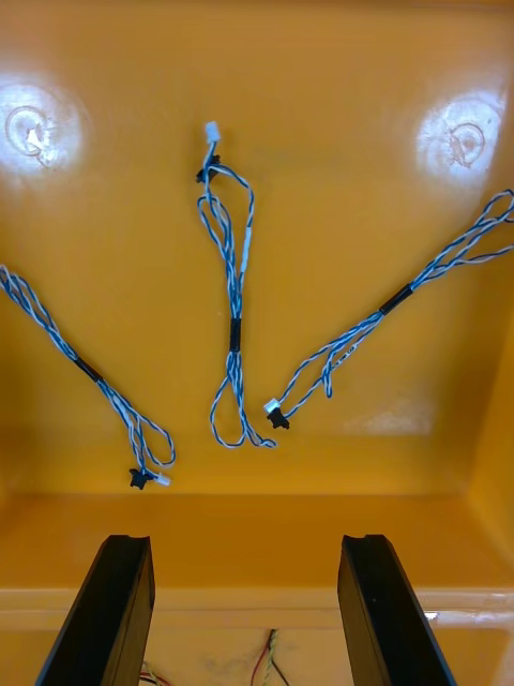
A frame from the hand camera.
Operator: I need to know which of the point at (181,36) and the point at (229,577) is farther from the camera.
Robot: the point at (229,577)
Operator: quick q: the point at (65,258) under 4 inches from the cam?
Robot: no
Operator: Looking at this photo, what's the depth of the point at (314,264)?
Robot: around 8.7 inches
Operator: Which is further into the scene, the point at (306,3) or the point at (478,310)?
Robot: the point at (478,310)
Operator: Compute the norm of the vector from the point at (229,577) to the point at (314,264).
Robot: around 6.8 inches
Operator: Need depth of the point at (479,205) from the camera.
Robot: around 8.4 inches
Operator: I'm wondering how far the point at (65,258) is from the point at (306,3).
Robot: around 6.4 inches
